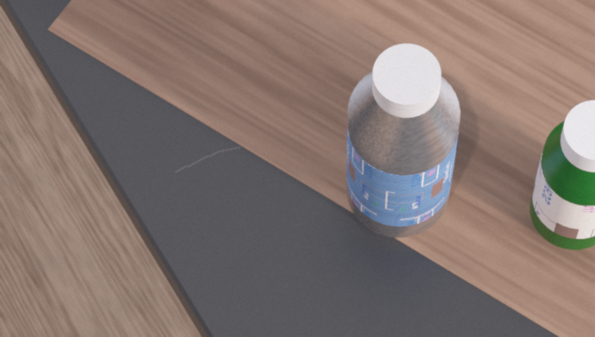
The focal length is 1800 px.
Measured from the camera, the bottle at pixel x=401, y=143 is 32 inches away.
In camera coordinates, the spot at x=121, y=243 has a depth of 69 inches.
In this image, the depth of the spot at x=347, y=89 is roughly 37 inches.
In this image, the depth of the spot at x=544, y=111 is roughly 36 inches.
The distance between the camera and the spot at x=452, y=71 comes out to 37 inches.
